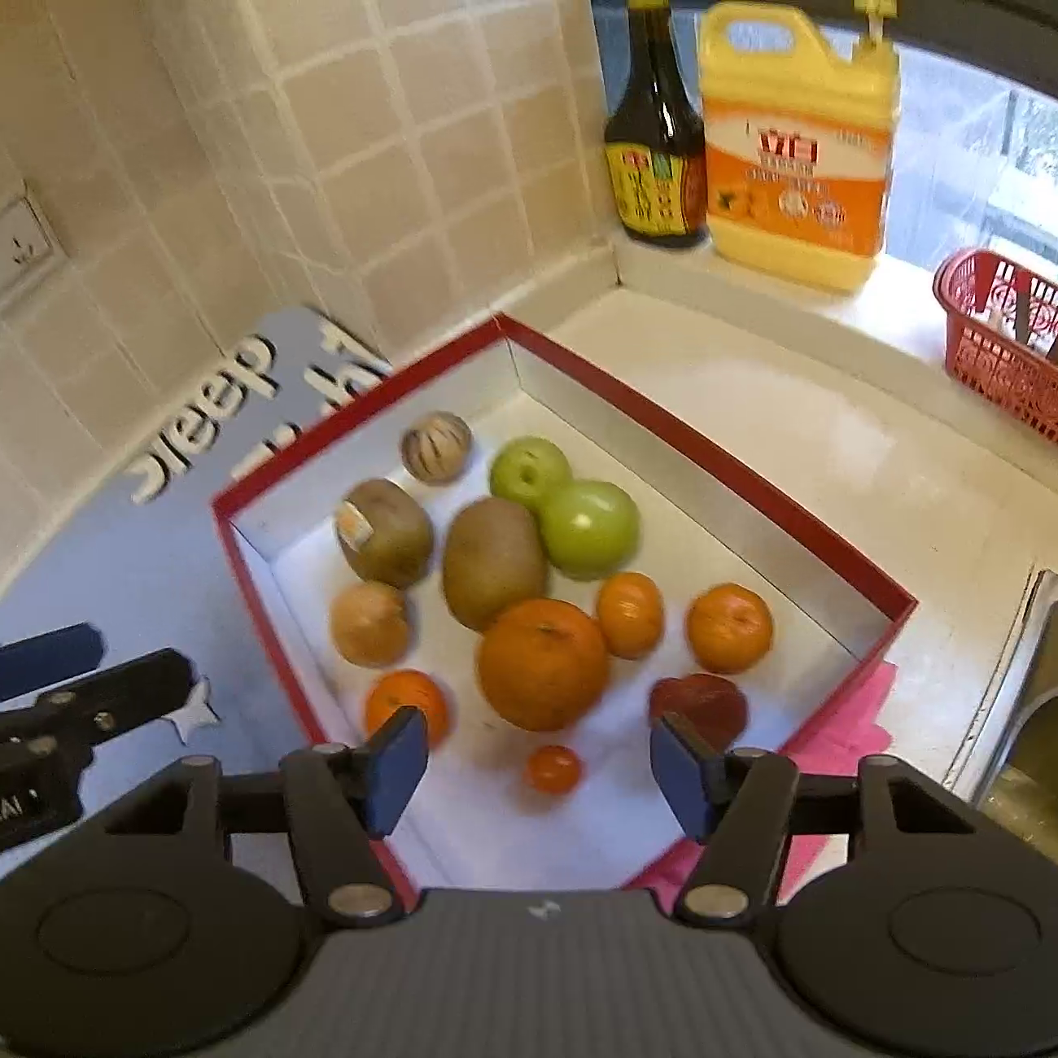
Q1. To have a horizontal scan of the image reach the yellow-orange detergent jug before the green fruit seen at [586, 519], should it begin at the left or right edge?
A1. right

Q2. If the green fruit seen at [586, 519] were spun around to face directly toward the yellow-orange detergent jug, which side of the picture would it be facing, left or right?
A2. right

Q3. Which side of the red plastic basket seen at [975, 277] do I nudge, left or right, so it ends up farther from the middle of the image?
A3. left

